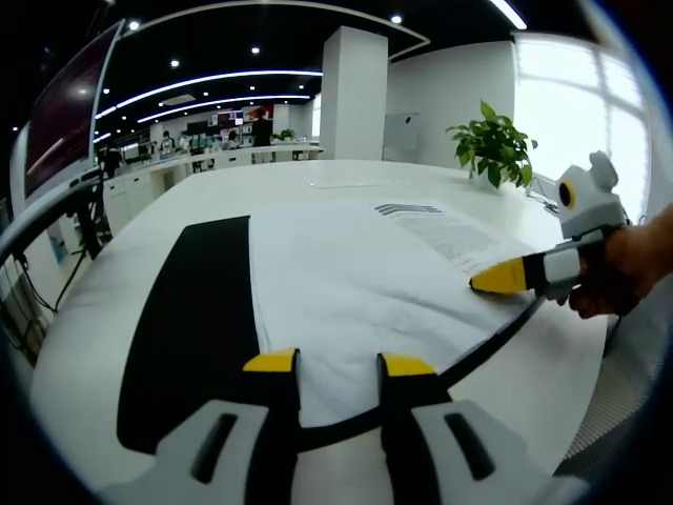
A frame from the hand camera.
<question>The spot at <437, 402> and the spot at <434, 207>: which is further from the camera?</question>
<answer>spot at <434, 207></answer>
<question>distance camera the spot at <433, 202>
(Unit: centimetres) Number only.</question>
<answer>40.9</answer>
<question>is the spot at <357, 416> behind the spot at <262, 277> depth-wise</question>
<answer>No</answer>
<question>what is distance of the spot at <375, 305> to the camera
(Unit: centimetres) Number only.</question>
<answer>15.8</answer>
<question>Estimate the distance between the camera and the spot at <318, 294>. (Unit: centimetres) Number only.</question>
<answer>17.0</answer>
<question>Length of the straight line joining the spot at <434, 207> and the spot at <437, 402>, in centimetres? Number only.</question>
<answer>36.7</answer>
